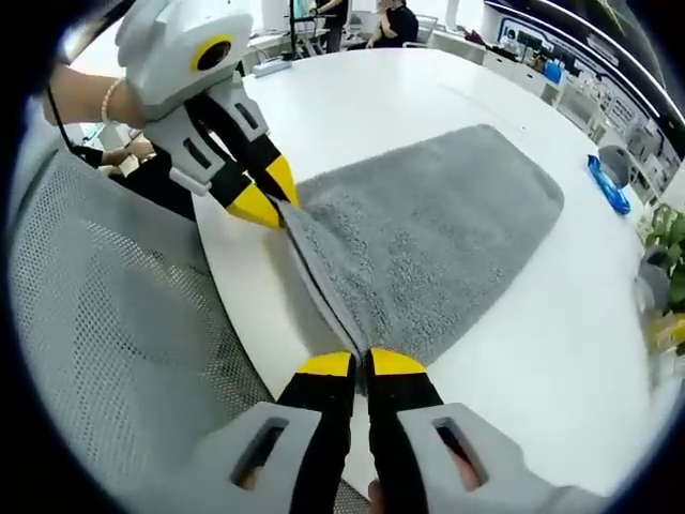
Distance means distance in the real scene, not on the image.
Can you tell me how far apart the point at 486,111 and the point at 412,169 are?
33.3 centimetres

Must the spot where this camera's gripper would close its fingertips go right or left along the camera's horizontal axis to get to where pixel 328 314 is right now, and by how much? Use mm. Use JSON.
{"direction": "left", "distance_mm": 27}

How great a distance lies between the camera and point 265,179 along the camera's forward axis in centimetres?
15.7

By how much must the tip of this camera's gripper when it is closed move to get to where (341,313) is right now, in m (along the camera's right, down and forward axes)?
(-0.019, -0.018, 0.005)

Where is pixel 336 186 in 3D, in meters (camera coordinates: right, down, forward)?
(-0.016, -0.059, 0.201)

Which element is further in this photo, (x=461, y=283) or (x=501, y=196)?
(x=501, y=196)

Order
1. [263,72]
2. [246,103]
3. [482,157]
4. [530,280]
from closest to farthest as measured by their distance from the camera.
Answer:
[246,103] < [530,280] < [482,157] < [263,72]

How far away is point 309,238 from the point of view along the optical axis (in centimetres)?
16.1

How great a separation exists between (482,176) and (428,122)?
0.144m

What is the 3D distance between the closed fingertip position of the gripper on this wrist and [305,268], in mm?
65

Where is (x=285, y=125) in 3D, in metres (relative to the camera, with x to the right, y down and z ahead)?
(-0.103, -0.188, 0.292)

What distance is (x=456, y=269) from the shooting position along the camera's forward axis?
0.542ft

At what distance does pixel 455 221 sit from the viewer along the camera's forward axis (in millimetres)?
188

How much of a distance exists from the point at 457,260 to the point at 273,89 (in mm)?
509

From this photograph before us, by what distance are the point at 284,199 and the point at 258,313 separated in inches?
3.59

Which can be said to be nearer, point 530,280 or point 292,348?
point 292,348

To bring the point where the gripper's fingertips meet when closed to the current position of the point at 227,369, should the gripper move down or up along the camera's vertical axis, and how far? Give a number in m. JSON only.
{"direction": "down", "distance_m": 0.033}

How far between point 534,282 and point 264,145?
0.270 metres

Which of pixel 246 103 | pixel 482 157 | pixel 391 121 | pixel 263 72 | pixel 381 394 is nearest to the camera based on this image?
pixel 381 394

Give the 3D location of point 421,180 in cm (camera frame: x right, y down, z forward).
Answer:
(6.5, -6.9, 20.7)

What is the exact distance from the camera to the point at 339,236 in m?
0.173

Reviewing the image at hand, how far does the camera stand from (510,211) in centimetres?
19.5

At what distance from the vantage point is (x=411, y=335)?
0.455 feet

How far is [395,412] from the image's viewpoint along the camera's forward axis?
2.31 inches

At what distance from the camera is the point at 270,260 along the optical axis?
0.605 feet

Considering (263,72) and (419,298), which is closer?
(419,298)

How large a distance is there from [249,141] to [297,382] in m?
0.157
